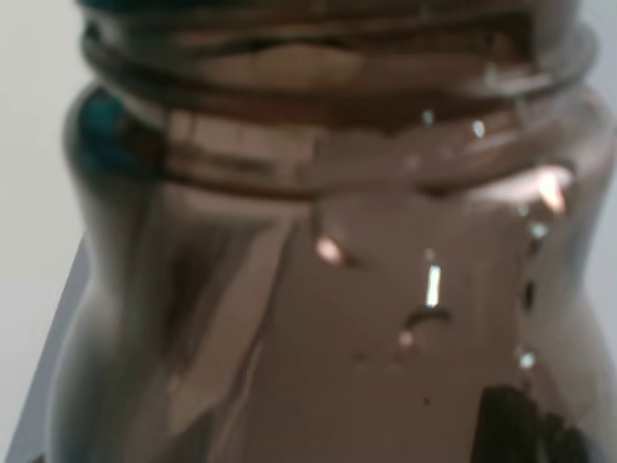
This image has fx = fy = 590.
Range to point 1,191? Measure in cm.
26.0 cm.
